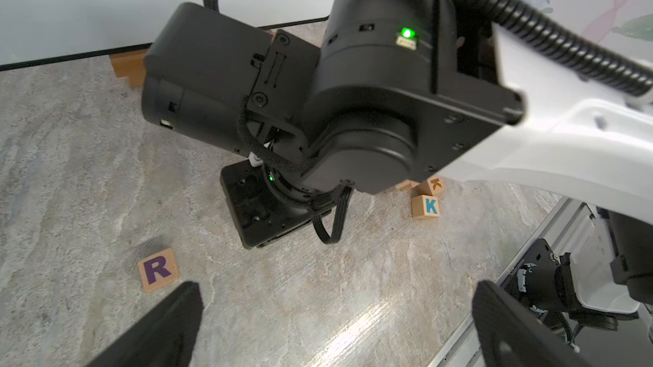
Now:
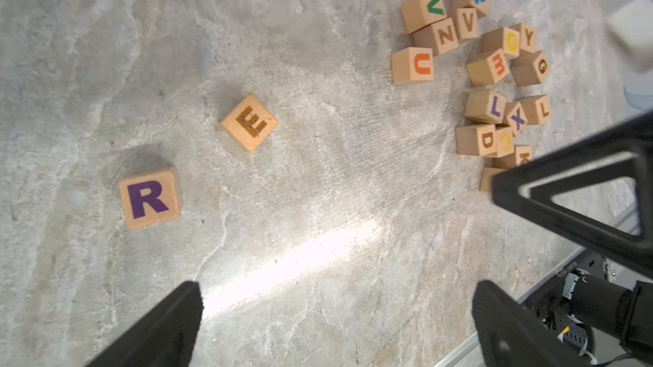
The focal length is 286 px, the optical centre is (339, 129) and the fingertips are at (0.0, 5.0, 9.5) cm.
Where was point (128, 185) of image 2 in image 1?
[144, 262]
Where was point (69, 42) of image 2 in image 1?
[100, 185]
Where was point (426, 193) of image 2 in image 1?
[367, 228]
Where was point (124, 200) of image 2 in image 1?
[142, 274]
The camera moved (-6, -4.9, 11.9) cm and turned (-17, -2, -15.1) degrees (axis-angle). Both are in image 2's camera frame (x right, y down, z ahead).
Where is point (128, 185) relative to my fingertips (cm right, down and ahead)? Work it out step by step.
In image 1: (144, 262)
Lens distortion: small, but non-square pixels can throw off triangulation
Depth by eye ≈ 17.5 cm
Right of the camera ≈ -12.9 cm
Down from the camera ≈ 3.2 cm
Offset = (right, down, depth) − fingertips = (-12.9, 3.2, 17.5) − (0.0, 5.0, 9.5) = (-12.9, -1.8, 8.0) cm
If I closed now, would that point be between the fingertips? no
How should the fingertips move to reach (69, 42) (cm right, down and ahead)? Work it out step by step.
In image 1: (100, 185)
Lens distortion: small
Corrected for the turn = (100, 185) rotated by (17, 2, 15.1) degrees = (117, 38)
Parallax in x = 117 − 69 = 48 px
Pixels from centre = 117 − 339 = -222 px
Depth = (focal length × move right − pixels from centre × move ahead) ÷ parallax = (286 × (-6) − (-222) × 11.9) ÷ 48 = (-1716 − (-2641.8)) ÷ 48 = 925.8 ÷ 48 = 19.3 cm
Right of the camera ≈ -18.3 cm
Down from the camera ≈ -5.5 cm
Offset = (right, down, depth) − fingertips = (-18.3, -5.5, 19.3) − (0.0, 5.0, 9.5) = (-18.3, -10.5, 9.8) cm
If I closed now, would that point be between the fingertips? no
